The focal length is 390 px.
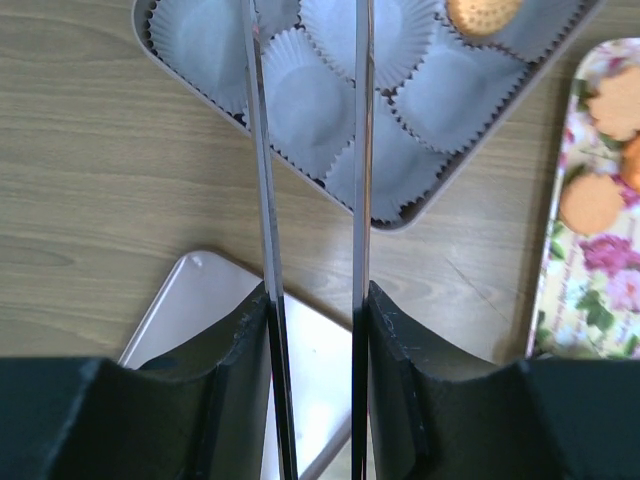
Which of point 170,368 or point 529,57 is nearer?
point 170,368

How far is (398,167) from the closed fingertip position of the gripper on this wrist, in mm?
140

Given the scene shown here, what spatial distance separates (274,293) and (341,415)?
22.0cm

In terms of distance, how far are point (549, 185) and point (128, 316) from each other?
32.1 cm

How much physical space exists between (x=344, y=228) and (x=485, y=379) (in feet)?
0.782

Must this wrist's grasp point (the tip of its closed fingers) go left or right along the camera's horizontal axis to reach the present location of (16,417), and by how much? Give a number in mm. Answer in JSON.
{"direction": "left", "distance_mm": 23}

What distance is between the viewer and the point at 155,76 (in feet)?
0.822

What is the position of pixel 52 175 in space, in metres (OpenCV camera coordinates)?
(-0.187, -0.047, 0.267)

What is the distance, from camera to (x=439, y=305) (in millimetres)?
294

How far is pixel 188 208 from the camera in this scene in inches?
10.78

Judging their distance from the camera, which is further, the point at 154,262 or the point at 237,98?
the point at 154,262

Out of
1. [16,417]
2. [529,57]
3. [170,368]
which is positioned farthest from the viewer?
[529,57]

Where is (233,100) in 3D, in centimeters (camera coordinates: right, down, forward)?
(-5.4, -8.6, 23.4)

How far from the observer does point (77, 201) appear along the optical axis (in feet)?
0.893

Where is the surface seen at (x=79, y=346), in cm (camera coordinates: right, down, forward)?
(-19.0, 8.1, 30.2)

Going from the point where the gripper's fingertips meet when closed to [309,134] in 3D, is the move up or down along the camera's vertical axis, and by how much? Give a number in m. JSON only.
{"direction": "up", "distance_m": 0.089}

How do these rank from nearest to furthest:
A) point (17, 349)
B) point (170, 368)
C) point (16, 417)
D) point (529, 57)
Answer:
point (16, 417), point (170, 368), point (529, 57), point (17, 349)

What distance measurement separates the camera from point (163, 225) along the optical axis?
277 mm

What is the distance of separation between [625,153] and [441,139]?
0.128 metres

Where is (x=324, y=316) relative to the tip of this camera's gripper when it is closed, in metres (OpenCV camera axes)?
(0.003, 0.036, 0.137)

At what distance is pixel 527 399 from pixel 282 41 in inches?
9.07

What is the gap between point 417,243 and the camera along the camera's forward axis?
0.281 meters

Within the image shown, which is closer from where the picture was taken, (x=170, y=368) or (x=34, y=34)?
(x=170, y=368)

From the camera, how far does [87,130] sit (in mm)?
259

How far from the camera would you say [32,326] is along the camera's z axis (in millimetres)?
298

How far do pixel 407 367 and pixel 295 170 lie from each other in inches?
6.08

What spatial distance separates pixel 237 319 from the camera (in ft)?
0.343
